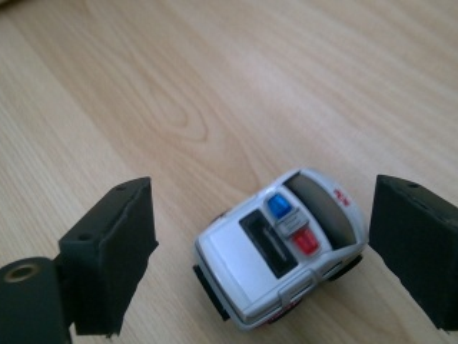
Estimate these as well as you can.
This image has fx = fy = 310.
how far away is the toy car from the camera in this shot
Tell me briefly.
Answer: In this image, the depth of the toy car is roughly 4.2 inches.
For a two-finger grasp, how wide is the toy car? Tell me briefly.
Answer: The width of the toy car is 1.5 inches.
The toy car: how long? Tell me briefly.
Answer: The span of the toy car along its longest direction is 2.5 inches.
